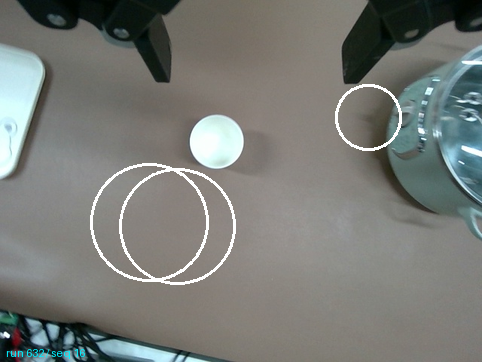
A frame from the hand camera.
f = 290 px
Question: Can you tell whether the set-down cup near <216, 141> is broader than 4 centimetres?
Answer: Yes

